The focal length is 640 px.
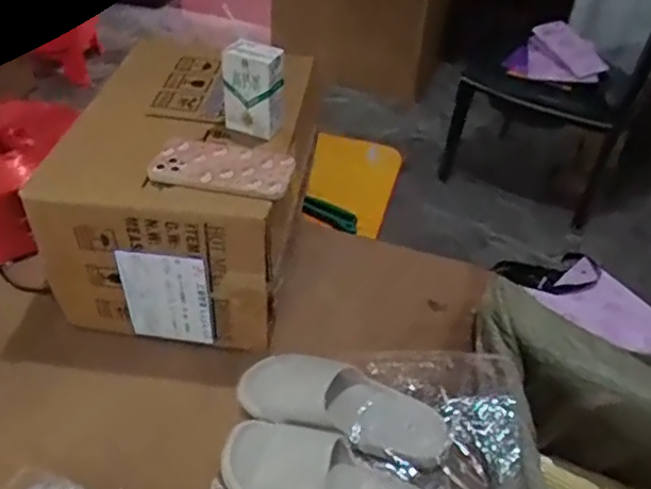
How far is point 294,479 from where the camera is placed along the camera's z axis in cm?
67.5

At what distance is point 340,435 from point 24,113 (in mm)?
722

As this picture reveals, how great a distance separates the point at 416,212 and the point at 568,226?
48.6cm

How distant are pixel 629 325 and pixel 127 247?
30.69 inches

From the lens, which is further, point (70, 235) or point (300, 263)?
point (300, 263)

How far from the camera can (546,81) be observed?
1.651 m

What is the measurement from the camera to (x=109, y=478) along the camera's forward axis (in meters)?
0.723

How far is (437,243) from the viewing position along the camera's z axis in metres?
2.066

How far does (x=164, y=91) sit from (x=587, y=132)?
139.6 cm

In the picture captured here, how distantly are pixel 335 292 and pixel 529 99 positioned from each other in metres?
1.205

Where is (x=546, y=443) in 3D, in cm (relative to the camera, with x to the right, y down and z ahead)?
(28.4, 25.7, 82.6)

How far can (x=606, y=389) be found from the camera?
756mm

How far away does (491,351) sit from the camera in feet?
2.654

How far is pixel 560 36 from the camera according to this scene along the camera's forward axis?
65.98 inches

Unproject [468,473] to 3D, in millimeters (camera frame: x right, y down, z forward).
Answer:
(144, 231, 645)

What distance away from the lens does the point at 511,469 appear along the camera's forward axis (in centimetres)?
64.3

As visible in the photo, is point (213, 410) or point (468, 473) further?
point (213, 410)

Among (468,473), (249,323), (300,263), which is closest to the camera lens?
(468,473)

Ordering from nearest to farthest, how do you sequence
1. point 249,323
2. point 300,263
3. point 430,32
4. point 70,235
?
point 70,235
point 249,323
point 300,263
point 430,32

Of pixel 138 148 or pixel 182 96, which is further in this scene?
pixel 182 96

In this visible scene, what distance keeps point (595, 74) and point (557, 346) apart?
3.570 ft

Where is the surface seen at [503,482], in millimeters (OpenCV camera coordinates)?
(177, 236, 637)

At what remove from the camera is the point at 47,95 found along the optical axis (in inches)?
92.93
